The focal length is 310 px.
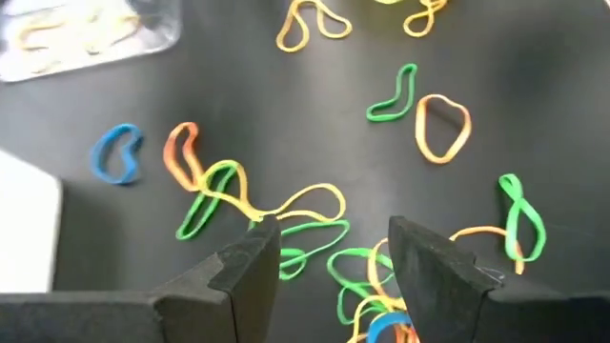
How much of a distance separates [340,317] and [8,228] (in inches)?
10.94

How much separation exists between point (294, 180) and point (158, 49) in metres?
0.230

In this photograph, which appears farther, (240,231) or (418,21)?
(418,21)

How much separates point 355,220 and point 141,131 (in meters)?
0.239

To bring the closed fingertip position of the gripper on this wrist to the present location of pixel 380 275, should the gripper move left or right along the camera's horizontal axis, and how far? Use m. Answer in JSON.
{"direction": "right", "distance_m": 0.050}

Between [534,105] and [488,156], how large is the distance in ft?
0.238

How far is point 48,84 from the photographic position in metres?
0.357

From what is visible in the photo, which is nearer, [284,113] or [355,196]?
[355,196]

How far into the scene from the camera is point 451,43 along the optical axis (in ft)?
1.057

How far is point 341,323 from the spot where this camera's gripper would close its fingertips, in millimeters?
170

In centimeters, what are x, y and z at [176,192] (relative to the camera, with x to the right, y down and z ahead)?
(-12.6, 1.8, 29.6)

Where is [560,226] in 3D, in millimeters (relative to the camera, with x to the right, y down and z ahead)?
(210, 43, 254)

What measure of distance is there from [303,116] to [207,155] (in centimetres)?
10.3

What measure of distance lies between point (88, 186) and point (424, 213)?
0.326 m

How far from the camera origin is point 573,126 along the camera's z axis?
0.921 feet

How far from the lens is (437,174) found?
27.8cm

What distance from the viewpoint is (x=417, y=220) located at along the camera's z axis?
0.874 feet

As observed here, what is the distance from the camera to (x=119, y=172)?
30.9 cm

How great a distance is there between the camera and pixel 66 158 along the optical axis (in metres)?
0.321

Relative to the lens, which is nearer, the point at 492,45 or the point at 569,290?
the point at 569,290

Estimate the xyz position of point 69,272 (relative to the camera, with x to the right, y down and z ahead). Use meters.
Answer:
(-0.219, 0.091, 0.281)

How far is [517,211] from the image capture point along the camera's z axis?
0.252 metres

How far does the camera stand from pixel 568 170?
0.880 ft

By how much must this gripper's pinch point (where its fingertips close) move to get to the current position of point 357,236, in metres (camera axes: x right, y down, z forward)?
(0.033, 0.035, 0.157)

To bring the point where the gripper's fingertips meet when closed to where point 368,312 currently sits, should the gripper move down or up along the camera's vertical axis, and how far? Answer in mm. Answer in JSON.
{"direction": "down", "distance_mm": 91}
